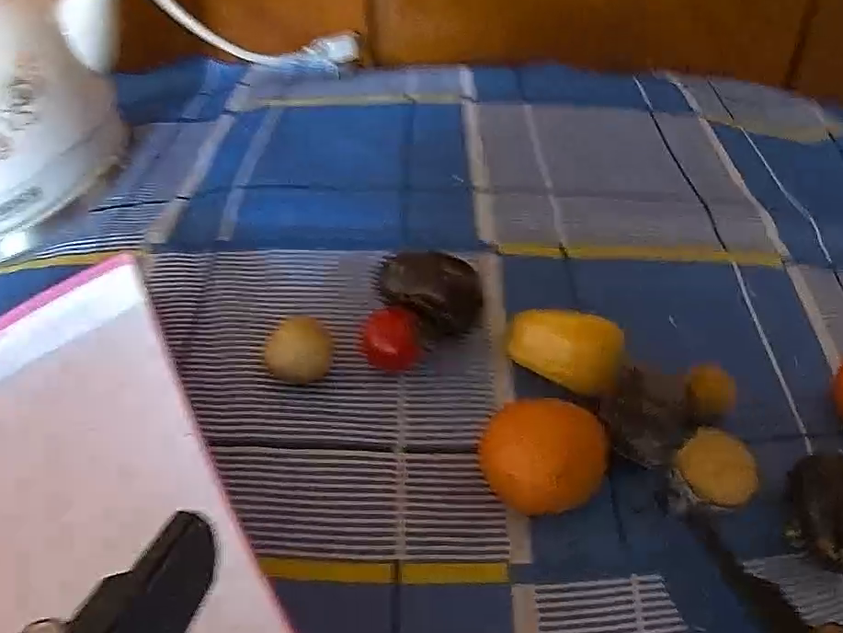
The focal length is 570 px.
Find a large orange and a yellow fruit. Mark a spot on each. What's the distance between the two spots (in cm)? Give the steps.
Large orange: at (541, 453), depth ~ 16.9 cm
Yellow fruit: at (571, 349), depth ~ 20.7 cm
Offset across the image ~ 3.7 cm
Depth offset = 20.7 - 16.9 = 3.8 cm
Straight-line distance = sqrt(offset across the image**2 + depth offset**2) = sqrt(3.7**2 + 3.8**2) = 5.3 cm
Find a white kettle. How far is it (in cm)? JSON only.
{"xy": [5, 96], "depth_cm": 22.0}
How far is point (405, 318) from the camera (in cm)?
21.6
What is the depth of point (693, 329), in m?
0.245
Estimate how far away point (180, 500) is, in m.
0.186
